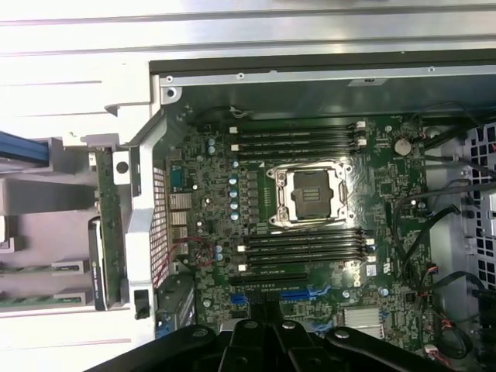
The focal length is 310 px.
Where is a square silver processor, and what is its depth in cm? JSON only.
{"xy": [312, 189], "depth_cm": 36.1}
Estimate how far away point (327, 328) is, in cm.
35.6
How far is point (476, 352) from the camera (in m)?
0.357
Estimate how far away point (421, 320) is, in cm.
36.4
